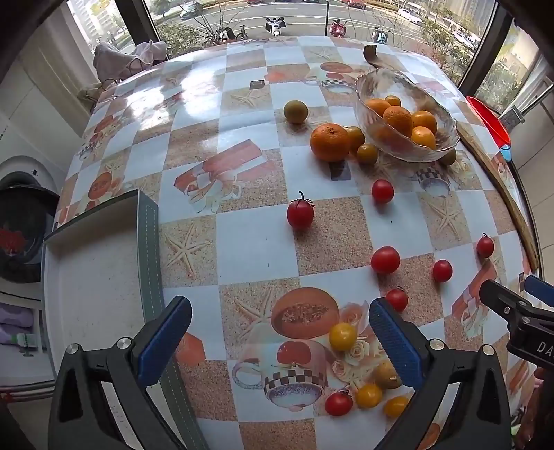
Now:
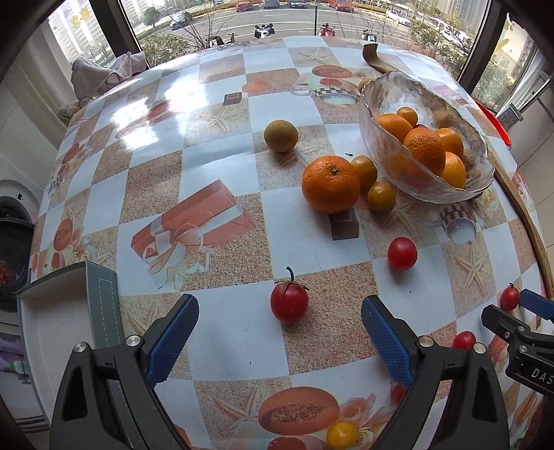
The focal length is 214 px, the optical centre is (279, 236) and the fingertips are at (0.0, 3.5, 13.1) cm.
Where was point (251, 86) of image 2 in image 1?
[271, 76]
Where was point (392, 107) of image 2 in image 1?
[381, 95]
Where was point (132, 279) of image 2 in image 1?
[172, 209]
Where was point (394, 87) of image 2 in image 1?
[382, 80]
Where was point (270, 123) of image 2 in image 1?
[288, 102]
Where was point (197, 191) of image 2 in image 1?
[232, 146]
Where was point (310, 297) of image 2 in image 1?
[315, 216]
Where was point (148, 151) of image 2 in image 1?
[188, 119]
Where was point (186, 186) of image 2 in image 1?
[223, 143]
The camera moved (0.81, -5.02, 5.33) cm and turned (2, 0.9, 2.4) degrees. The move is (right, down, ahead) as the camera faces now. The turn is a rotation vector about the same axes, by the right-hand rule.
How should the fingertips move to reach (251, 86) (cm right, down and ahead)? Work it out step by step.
In image 1: (271, 76)
Lens distortion: too large to triangulate
Depth by eye ≈ 20.1 cm
Right of the camera ≈ -3.2 cm
Down from the camera ≈ -17.3 cm
From the fingertips = (right, down, depth) - fingertips = (-3.2, -17.3, 20.1) - (0.0, 3.5, 13.1) = (-3.2, -20.8, 7.0) cm
Is that point where the fingertips would close? no
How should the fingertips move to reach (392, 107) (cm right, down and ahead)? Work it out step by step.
In image 1: (381, 95)
Lens distortion: too large to triangulate
Depth by eye ≈ 16.1 cm
Right of the camera ≈ 11.2 cm
Down from the camera ≈ -12.8 cm
From the fingertips = (right, down, depth) - fingertips = (11.2, -12.8, 16.1) - (0.0, 3.5, 13.1) = (11.2, -16.3, 3.0) cm
Is that point where the fingertips would close? no
